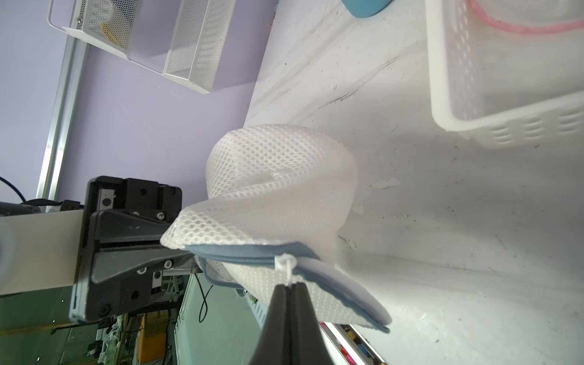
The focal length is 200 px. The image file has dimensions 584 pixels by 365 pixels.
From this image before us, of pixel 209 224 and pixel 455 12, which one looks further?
pixel 455 12

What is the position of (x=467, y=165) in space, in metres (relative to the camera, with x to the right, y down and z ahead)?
(0.171, -0.011, 0.195)

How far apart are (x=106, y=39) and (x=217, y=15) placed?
0.704ft

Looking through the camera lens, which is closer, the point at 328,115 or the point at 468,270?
the point at 468,270

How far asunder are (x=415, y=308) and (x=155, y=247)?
0.244 meters

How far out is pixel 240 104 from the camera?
677mm

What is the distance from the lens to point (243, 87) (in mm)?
666

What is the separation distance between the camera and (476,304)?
174 mm

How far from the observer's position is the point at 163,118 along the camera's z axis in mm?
575

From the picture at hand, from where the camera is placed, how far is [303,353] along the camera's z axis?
58 mm

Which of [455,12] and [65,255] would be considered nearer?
[65,255]

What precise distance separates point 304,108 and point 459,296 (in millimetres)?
348

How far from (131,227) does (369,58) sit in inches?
13.74

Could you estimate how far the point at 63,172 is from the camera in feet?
1.615

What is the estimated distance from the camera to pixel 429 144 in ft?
0.734

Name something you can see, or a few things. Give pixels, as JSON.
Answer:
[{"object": "grey zip band", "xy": [240, 253]}]

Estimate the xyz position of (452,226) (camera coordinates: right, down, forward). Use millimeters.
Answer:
(157, 43, 195)

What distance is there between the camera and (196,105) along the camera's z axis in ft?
1.999
